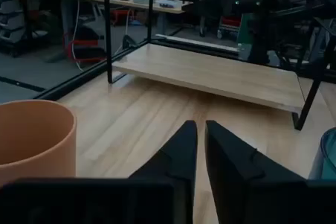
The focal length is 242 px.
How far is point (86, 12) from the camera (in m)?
2.904
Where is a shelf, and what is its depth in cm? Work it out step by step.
Position in the image: (219, 76)
Opposite edges: (126, 55), (301, 93)
Apparent size = √((301 − 126)² + (93 − 55)²) = 179 px
Real size ≈ 39.7 cm
Depth = focal length × real size / apparent size = 242 × 39.7 / 179 = 53.7 cm
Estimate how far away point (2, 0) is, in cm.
249.8
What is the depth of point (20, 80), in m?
2.308
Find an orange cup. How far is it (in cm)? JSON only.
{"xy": [14, 150], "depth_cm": 21.1}
